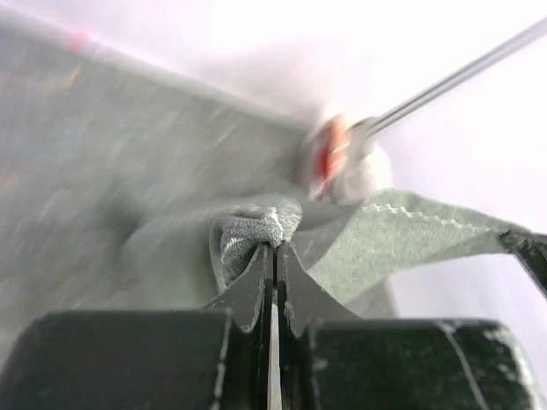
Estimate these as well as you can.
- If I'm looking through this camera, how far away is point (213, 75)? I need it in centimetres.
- Estimated at 72.1 cm.
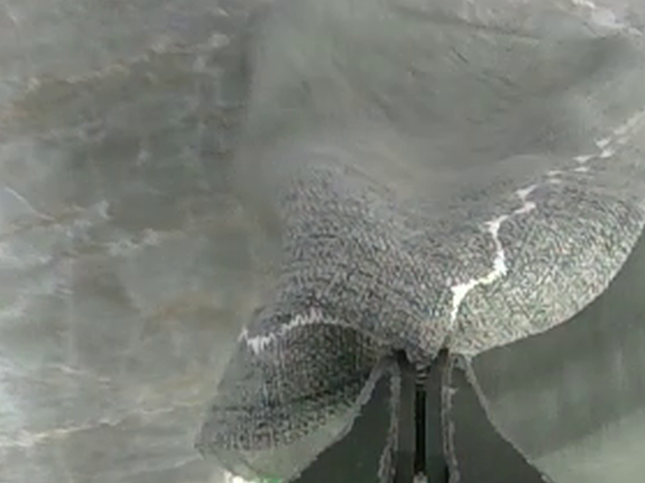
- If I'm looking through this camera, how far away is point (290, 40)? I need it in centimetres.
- Estimated at 33.7 cm.
